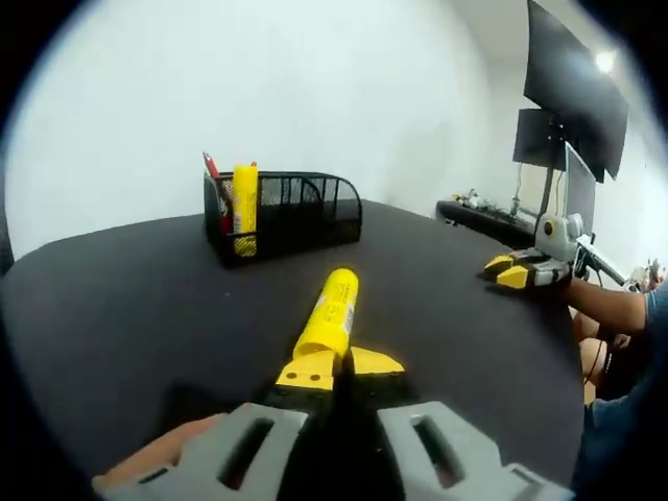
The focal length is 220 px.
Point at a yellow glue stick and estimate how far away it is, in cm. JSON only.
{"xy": [330, 323], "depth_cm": 13.4}
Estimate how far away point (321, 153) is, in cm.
60.0
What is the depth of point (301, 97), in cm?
47.7
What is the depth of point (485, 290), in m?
0.258
